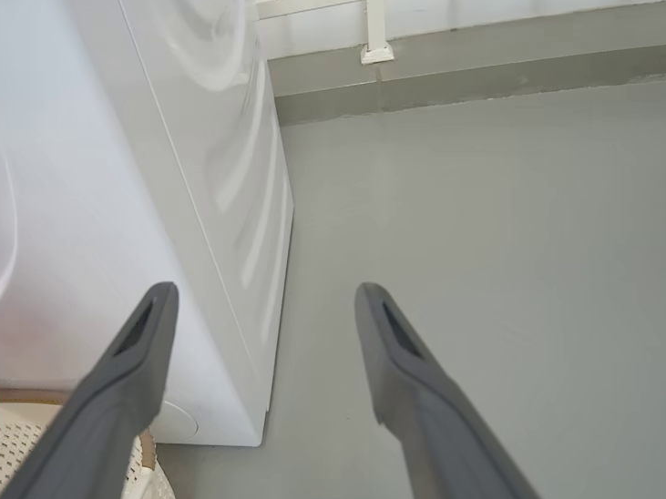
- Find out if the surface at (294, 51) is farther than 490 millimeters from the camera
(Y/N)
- Y.
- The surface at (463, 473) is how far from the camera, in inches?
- Around 2.6 inches.
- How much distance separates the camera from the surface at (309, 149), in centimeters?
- Around 98.7 centimeters.
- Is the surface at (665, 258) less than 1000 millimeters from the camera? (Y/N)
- Y.
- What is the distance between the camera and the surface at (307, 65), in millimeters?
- Around 1164 millimeters.
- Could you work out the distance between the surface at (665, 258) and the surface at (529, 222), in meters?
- Around 0.166 meters.
